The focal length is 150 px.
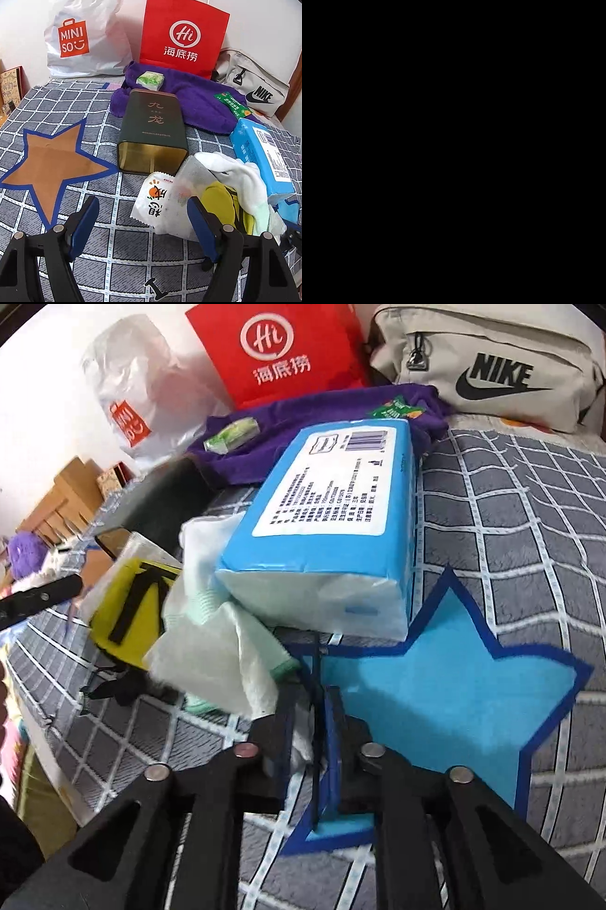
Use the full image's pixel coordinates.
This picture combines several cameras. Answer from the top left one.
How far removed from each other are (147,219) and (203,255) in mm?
92

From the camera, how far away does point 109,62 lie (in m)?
0.331

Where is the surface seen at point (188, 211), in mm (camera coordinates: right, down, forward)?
(29, 46, 106)

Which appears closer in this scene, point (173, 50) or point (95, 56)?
point (95, 56)

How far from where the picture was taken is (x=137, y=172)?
19.7 cm

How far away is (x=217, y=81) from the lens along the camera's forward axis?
45.1 centimetres

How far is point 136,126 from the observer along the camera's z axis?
167 millimetres

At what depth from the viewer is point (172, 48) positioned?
346 mm

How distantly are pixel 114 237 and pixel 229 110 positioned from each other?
1.304 ft

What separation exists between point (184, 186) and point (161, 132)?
65 millimetres

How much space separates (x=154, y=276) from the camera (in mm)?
118

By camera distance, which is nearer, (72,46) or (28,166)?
(28,166)

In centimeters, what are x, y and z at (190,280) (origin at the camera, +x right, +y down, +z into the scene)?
(4.9, 14.7, 11.9)

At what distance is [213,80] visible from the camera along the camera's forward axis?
46.1 centimetres

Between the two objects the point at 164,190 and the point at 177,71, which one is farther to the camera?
the point at 177,71

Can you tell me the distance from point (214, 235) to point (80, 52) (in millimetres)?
408

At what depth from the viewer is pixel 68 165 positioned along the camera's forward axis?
7.29 inches

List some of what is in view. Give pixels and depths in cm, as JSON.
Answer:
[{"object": "white snack packet", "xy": [158, 202], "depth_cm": 14.1}, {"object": "dark green tin", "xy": [151, 129], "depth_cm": 16.6}, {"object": "checked cloth", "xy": [107, 253], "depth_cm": 12.7}]
